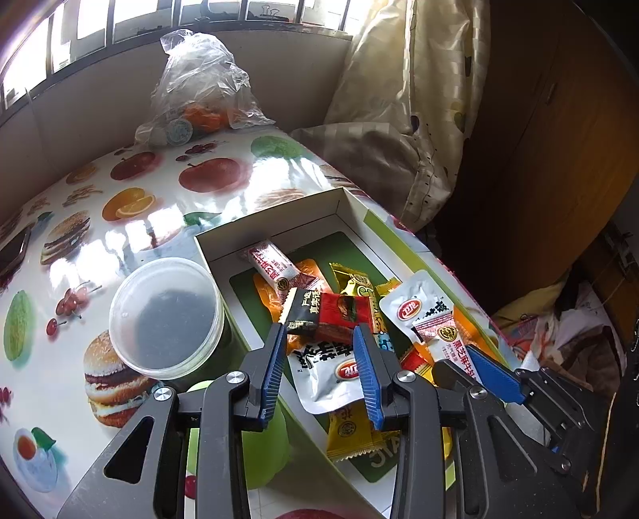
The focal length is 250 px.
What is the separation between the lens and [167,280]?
0.388ft

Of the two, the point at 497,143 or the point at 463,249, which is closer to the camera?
the point at 497,143

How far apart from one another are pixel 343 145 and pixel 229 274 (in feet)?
1.479

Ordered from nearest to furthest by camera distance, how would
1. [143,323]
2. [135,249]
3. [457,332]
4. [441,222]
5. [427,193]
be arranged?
[143,323]
[457,332]
[135,249]
[427,193]
[441,222]

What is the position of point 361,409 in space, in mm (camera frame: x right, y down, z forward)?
(27, 85, 129)

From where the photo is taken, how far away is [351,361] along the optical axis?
0.463 ft

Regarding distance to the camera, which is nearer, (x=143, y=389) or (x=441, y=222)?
(x=143, y=389)

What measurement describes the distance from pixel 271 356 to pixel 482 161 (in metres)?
0.814

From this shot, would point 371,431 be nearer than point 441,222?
Yes

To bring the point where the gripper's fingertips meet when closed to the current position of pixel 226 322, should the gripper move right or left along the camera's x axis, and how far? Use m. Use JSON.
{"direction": "left", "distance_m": 0.051}

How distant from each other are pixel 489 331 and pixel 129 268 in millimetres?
355

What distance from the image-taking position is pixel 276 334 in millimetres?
107

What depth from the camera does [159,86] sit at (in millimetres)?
240

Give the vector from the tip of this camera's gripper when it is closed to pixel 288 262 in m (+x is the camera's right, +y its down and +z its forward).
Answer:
(-0.022, -0.039, 0.052)

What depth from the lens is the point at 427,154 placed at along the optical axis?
1.563 feet

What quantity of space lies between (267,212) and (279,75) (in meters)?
0.476

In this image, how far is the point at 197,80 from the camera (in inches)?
9.88

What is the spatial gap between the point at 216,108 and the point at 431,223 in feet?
2.099

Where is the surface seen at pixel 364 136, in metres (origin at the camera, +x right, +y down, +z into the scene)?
(0.107, -0.298, 0.494)

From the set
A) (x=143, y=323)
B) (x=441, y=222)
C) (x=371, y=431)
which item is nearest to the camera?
(x=143, y=323)

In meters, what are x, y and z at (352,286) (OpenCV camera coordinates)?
(0.026, 0.013, 0.179)

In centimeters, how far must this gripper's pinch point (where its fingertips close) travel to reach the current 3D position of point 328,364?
2.4

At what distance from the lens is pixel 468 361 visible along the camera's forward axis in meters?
0.126

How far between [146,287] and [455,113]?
0.628 metres

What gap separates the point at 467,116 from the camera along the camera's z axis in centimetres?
41.5

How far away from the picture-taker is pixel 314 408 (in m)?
0.117

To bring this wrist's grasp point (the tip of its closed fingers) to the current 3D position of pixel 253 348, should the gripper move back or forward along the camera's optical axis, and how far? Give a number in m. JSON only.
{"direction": "forward", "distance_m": 0.029}
